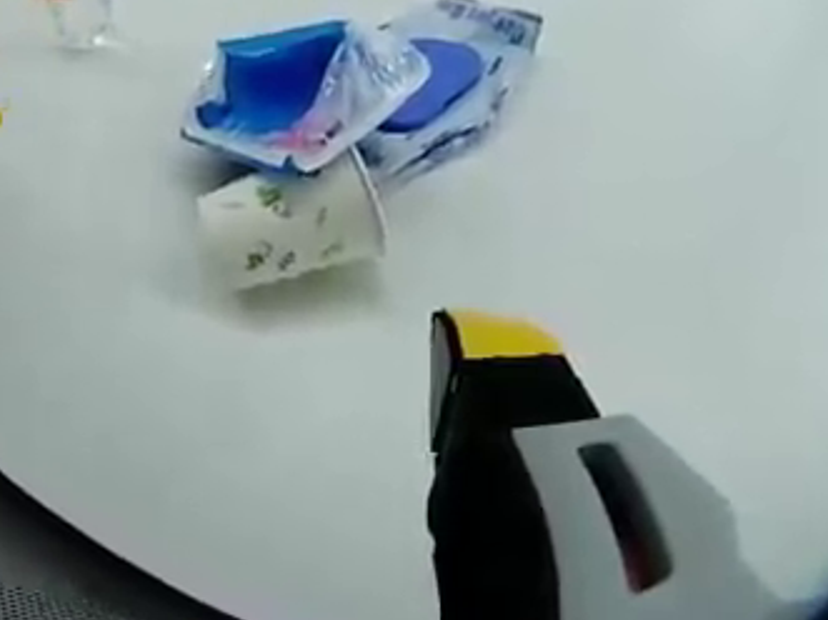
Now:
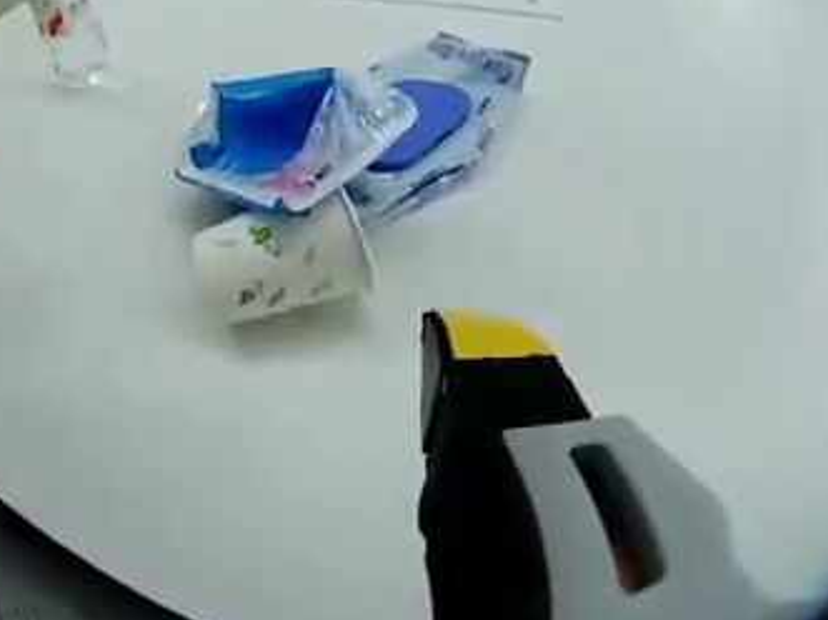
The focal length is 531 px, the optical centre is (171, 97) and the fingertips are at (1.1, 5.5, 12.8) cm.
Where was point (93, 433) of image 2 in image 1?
[99, 403]
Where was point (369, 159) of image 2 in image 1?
[381, 118]
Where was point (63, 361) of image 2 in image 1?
[68, 325]
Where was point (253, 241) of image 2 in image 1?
[262, 203]
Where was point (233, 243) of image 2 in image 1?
[241, 205]
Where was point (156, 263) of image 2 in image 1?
[161, 225]
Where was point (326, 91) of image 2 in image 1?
[337, 45]
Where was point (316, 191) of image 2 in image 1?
[327, 149]
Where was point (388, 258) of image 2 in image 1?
[400, 221]
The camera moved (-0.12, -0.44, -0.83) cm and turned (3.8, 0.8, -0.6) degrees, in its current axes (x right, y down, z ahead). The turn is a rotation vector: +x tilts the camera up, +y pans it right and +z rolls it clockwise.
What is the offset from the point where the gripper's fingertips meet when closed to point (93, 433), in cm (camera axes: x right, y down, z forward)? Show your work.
Match in image 1: (99, 403)
Lens distortion: too large to triangulate
Depth ≈ 22.7 cm
Right of the camera ≈ -3.9 cm
Down from the camera ≈ 17.0 cm
Offset = (right, down, depth) - fingertips = (-3.9, 17.0, 22.7) - (1.1, 5.5, 12.8) = (-5.0, 11.5, 9.9) cm
Between the fingers? no
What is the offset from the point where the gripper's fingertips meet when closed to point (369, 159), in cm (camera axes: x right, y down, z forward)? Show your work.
Match in image 1: (381, 118)
Lens distortion: small
Corrected for the turn = (381, 118) rotated by (-3.8, -0.8, 0.6) degrees = (373, 155)
Disparity in x = 373 - 369 = 4 px, too small to triangulate
Depth ≈ 24.2 cm
Right of the camera ≈ 9.5 cm
Down from the camera ≈ 3.0 cm
Offset = (right, down, depth) - fingertips = (9.5, 3.0, 24.2) - (1.1, 5.5, 12.8) = (8.4, -2.5, 11.4) cm
Between the fingers? no
